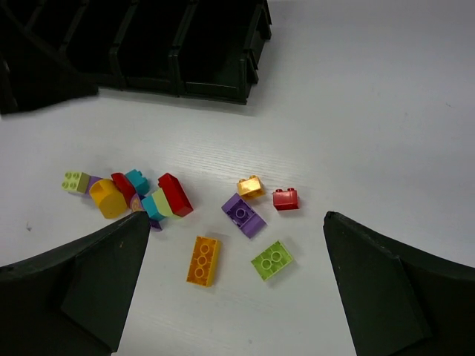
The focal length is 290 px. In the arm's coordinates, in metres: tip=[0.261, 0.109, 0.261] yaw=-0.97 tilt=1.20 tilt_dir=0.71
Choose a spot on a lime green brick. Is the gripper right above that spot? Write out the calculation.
Lime green brick: pixel (276, 257)
Spot straight below the gripper: (289, 253)
Error right in the picture ≈ -0.018 m
Error up in the picture ≈ -0.005 m
Picture right, in the arm's axes = (cos(yaw), sin(yaw)) = (cos(-0.97), sin(-0.97)) = (0.565, -0.825)
Picture up, in the arm's axes = (-sin(yaw), cos(yaw)) = (0.825, 0.565)
Move = error right × picture right + error up × picture up = -0.018 × (0.565, -0.825) + (-0.005) × (0.825, 0.565) = (-0.014, 0.012) m
Goal = tip + move = (0.261, 0.109) + (-0.014, 0.012) = (0.247, 0.121) m
Distance to move = √((-0.014)² + 0.012²) = 0.018 m
Lined up (within 0.02 m)? 0.018 < 0.02, so yes
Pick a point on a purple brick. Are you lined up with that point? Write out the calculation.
Purple brick: pixel (246, 219)
Spot straight below the gripper: (289, 253)
Error right in the picture ≈ -0.058 m
Error up in the picture ≈ 0.048 m
Picture right, in the arm's axes = (cos(yaw), sin(yaw)) = (cos(-0.97), sin(-0.97)) = (0.565, -0.825)
Picture up, in the arm's axes = (-sin(yaw), cos(yaw)) = (0.825, 0.565)
Move = error right × picture right + error up × picture up = -0.058 × (0.565, -0.825) + 0.048 × (0.825, 0.565) = (0.007, 0.075) m
Goal = tip + move = (0.261, 0.109) + (0.007, 0.075) = (0.268, 0.184) m
Distance to move = √(0.007² + 0.075²) = 0.075 m
Lined up (within 0.02 m)? 0.075 ≥ 0.02, so no
